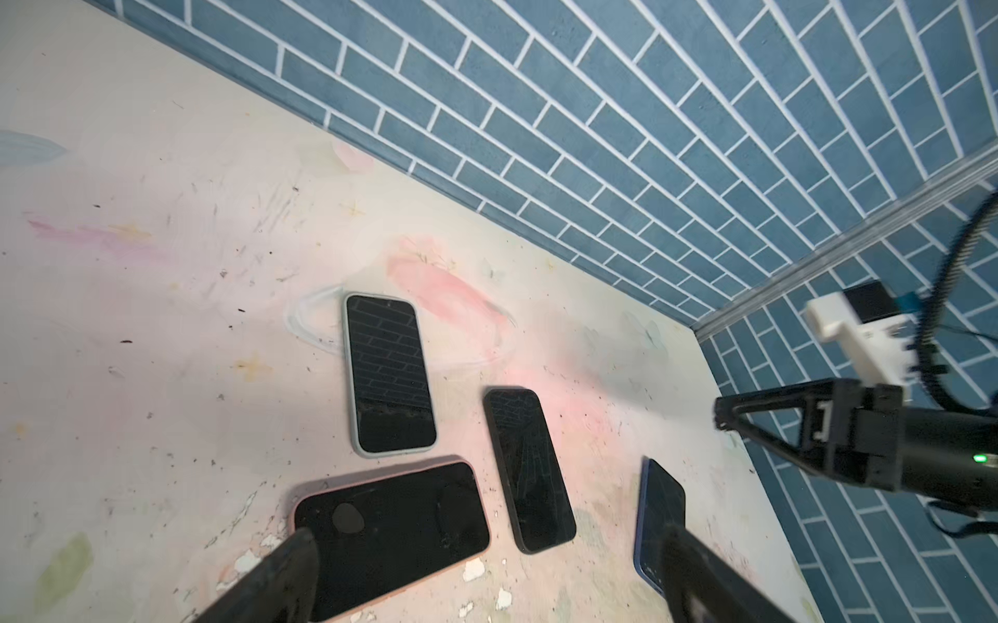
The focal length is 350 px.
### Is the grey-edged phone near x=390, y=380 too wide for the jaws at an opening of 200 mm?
no

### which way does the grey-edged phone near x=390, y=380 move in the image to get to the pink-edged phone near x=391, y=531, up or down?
down

